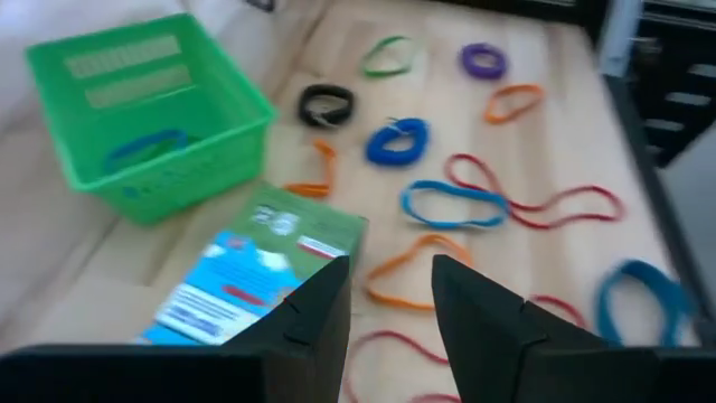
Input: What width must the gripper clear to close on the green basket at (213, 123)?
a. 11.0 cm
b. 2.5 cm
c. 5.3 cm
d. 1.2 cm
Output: a
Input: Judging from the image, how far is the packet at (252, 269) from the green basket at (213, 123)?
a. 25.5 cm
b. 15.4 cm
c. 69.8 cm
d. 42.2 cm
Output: b
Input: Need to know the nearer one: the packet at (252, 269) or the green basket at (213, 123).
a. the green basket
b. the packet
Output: b
